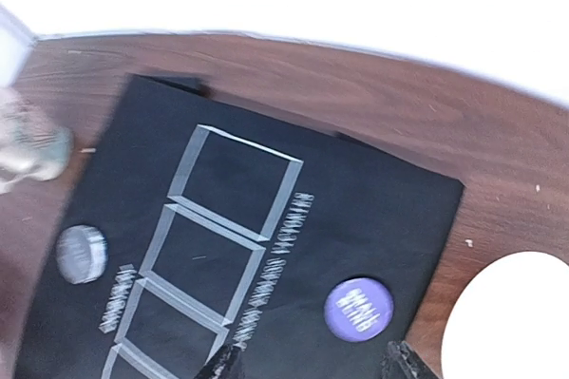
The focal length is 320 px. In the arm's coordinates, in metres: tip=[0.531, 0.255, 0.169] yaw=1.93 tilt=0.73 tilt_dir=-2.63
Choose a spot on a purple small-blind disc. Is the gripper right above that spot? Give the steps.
Purple small-blind disc: pixel (359, 305)
Going straight down, the gripper lands at: (339, 317)
Gap right in the image ≈ 0.015 m
Gap up in the image ≈ 0.009 m
Image right, in the arm's axes = (cos(yaw), sin(yaw)) = (cos(1.93), sin(1.93)) = (-0.352, 0.936)
Image up, in the arm's axes = (-sin(yaw), cos(yaw)) = (-0.936, -0.352)
Move = gap right × image right + gap up × image up = 0.015 × (-0.352, 0.936) + 0.009 × (-0.936, -0.352) = (-0.014, 0.011) m
New position = tip + move = (0.531, 0.255) + (-0.014, 0.011) = (0.517, 0.266) m
Distance to move = √((-0.014)² + 0.011²) = 0.018 m
Lined up (within 0.02 m)? 0.018 < 0.02, so yes
